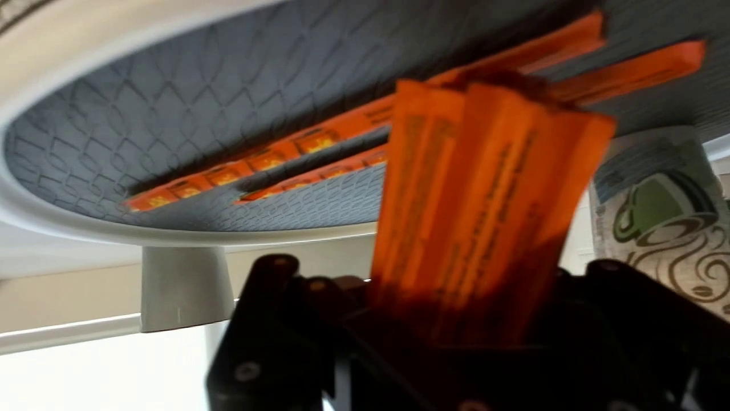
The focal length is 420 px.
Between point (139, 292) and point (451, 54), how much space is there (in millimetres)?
938

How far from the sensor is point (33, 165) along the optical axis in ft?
0.523

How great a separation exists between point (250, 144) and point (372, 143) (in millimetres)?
54

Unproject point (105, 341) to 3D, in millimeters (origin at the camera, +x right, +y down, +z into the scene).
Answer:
(-566, 290, 902)

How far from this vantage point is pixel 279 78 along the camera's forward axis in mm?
118

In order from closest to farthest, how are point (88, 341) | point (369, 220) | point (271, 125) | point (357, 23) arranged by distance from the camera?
1. point (357, 23)
2. point (271, 125)
3. point (369, 220)
4. point (88, 341)

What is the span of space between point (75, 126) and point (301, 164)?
98 mm

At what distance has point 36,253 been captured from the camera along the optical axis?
0.543 meters

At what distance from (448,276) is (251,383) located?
49mm

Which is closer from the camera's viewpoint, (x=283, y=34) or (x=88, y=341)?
(x=283, y=34)

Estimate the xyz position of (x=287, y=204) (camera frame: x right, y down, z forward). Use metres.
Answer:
(-0.058, -0.002, 0.303)

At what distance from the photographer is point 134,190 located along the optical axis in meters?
0.214

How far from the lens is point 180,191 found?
201mm

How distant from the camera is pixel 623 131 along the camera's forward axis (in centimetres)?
23.3

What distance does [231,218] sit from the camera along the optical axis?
0.327 meters

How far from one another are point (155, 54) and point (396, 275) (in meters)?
0.077

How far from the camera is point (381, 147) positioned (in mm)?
191

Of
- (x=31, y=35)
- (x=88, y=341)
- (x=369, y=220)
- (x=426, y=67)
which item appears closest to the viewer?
(x=31, y=35)

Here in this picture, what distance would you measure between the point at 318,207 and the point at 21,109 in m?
0.242

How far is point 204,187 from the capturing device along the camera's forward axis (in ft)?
0.644

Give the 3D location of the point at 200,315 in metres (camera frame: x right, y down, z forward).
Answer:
(-0.152, 0.098, 0.379)

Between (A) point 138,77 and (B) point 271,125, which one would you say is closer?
(A) point 138,77

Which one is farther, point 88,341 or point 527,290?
point 88,341
